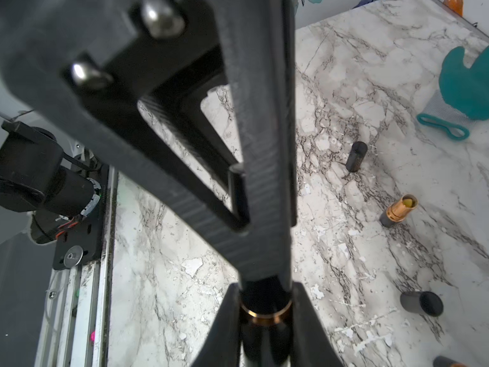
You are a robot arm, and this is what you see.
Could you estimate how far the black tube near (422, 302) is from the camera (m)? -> around 0.199 m
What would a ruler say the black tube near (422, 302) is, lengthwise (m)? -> around 0.043 m
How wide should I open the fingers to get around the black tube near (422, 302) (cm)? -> around 2.2 cm
